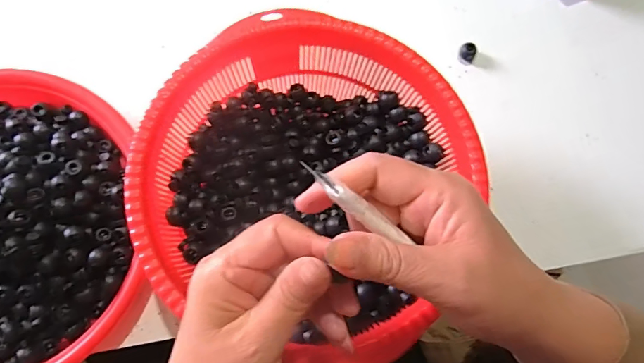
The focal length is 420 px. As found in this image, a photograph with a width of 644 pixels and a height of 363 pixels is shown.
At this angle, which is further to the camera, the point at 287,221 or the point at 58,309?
the point at 58,309

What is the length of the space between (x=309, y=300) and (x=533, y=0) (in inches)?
15.43

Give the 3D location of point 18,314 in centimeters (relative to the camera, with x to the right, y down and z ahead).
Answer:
(-22.3, 9.8, 29.9)

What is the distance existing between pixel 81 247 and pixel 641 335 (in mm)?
358

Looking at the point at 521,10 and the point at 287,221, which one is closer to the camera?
the point at 287,221

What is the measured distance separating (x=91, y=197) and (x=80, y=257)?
47mm

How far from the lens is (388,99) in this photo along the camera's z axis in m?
0.33

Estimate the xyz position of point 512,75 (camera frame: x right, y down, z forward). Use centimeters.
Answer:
(18.1, -10.0, 41.1)

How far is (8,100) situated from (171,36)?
0.15 metres

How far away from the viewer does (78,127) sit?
35.4 centimetres

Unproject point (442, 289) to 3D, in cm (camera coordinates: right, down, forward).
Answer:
(5.0, 4.5, 17.3)

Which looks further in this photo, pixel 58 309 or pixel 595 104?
pixel 595 104

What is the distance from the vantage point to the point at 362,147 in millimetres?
331

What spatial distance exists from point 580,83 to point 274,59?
0.946 feet

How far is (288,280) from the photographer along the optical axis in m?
0.19

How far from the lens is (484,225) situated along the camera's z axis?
193 mm

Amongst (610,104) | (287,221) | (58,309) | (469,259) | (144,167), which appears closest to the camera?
(469,259)

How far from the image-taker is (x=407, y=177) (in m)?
0.20

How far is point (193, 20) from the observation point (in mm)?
403

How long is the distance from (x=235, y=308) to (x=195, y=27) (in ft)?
0.99

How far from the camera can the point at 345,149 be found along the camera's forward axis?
33.2cm

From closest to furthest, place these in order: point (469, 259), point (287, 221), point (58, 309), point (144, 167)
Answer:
point (469, 259) < point (287, 221) < point (144, 167) < point (58, 309)

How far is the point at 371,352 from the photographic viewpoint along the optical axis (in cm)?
25.7
